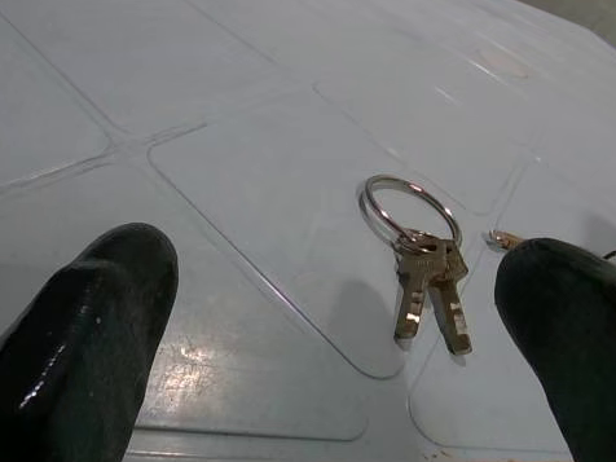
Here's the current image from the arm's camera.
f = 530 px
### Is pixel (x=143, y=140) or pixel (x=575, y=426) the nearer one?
Pixel (x=575, y=426).

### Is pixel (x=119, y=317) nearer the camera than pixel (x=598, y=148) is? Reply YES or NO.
YES.

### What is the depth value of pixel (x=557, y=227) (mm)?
242 millimeters.

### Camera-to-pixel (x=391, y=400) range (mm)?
134 millimeters.

